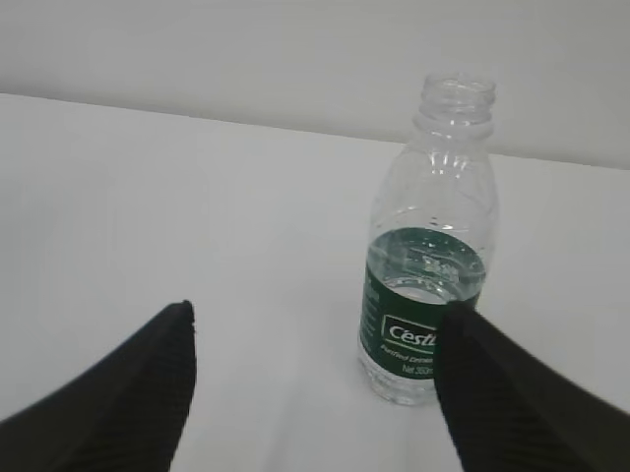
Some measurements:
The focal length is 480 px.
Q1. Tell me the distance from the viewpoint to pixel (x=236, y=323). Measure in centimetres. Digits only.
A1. 30.8

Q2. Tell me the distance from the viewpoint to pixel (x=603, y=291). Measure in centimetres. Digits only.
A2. 34.1

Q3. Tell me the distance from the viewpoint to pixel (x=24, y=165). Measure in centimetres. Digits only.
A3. 46.3

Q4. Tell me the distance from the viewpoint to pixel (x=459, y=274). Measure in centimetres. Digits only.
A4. 21.2

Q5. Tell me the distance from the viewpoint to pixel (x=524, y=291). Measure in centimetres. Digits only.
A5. 33.9

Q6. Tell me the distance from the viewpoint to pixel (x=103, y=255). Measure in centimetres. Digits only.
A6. 35.9

